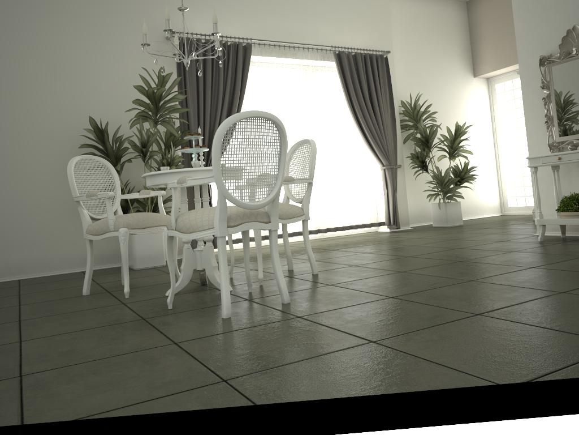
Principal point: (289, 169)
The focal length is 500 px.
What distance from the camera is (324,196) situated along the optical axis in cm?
677

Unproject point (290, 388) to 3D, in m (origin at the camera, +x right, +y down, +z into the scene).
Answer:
(0.00, 0.67, 1.52)

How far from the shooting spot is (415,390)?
4.70 ft

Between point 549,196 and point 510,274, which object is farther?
point 549,196

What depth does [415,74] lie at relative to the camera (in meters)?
8.32

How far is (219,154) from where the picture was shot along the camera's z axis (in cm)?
255

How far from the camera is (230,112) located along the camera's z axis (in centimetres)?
616

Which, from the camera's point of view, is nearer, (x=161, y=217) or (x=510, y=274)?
(x=510, y=274)

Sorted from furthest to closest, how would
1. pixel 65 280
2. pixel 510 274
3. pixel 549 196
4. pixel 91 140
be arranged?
pixel 91 140 > pixel 549 196 > pixel 65 280 > pixel 510 274

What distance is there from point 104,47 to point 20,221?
210 cm

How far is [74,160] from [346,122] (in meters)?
4.14

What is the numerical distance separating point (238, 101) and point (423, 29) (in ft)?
13.4

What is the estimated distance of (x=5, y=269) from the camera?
16.5 feet

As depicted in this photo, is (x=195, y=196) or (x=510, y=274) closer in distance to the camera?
(x=510, y=274)

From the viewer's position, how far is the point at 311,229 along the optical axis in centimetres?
670

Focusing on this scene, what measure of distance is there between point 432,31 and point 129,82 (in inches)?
210

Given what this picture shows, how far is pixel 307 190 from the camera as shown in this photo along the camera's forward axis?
12.7 ft

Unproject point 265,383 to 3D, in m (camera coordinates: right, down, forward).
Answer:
(-0.08, 0.68, 1.58)

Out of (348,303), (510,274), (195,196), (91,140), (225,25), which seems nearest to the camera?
(348,303)

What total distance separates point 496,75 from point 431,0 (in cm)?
177

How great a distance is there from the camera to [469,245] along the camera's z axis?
15.8 feet

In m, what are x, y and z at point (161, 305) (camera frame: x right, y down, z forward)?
(-0.78, 0.82, 3.03)

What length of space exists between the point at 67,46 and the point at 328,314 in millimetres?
4515
